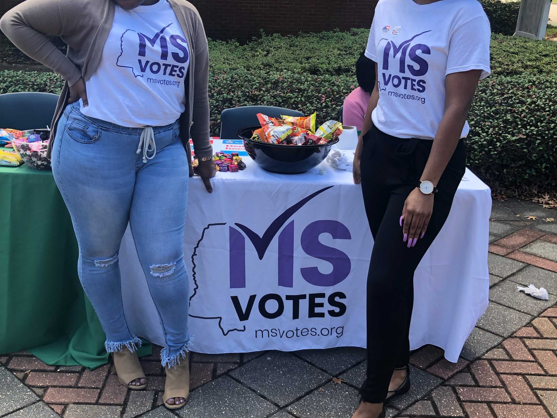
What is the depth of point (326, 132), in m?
2.752
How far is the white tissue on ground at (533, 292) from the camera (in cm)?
342.8
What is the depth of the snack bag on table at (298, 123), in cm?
286.5
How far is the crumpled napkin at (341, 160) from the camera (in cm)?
283.0
